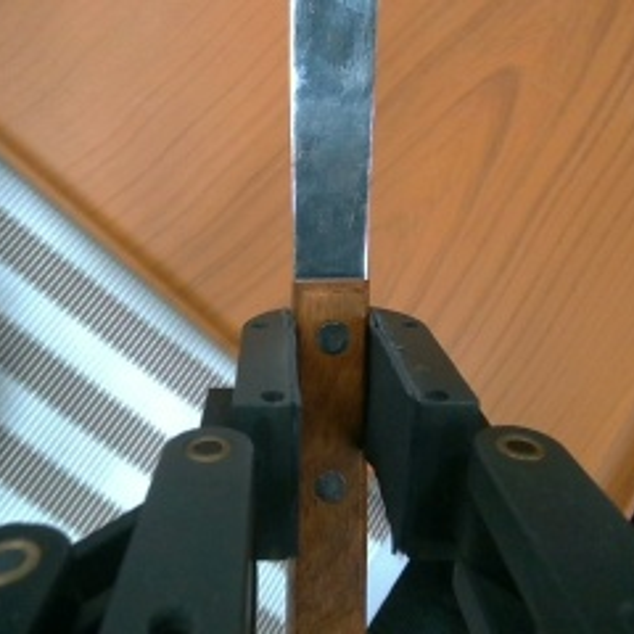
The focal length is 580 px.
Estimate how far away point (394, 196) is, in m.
0.196
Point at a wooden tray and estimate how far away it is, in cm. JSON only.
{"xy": [603, 130], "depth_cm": 22.6}
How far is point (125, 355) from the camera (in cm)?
16.6
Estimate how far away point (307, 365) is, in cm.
9.3
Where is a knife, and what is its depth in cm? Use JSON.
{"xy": [323, 262], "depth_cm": 9.1}
